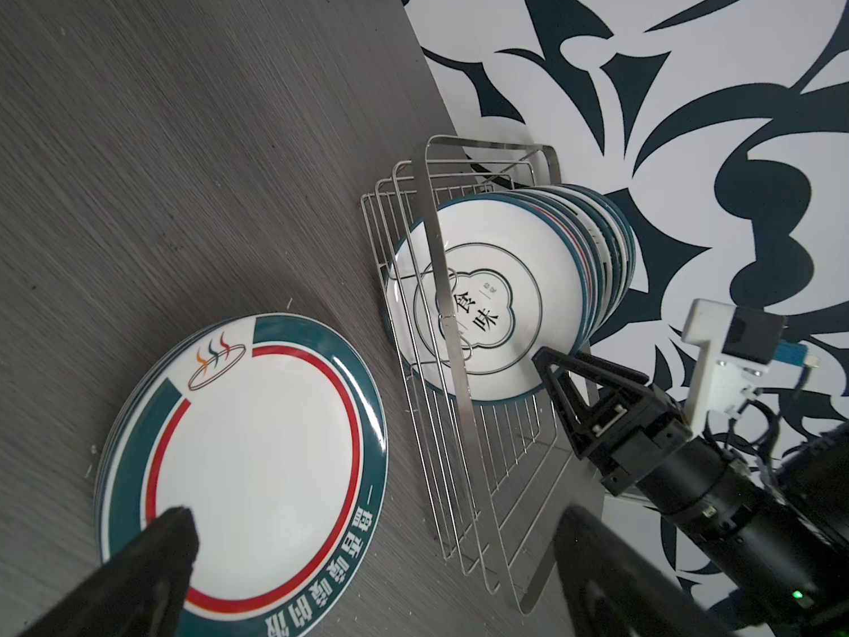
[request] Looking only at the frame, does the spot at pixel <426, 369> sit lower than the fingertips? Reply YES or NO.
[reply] NO
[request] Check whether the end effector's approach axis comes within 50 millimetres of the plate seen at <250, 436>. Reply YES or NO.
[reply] NO
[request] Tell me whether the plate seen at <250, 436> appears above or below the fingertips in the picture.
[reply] above
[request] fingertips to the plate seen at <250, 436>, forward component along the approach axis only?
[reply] 139 millimetres
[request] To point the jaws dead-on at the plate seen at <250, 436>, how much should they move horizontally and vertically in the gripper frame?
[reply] left 82 millimetres, then down 101 millimetres
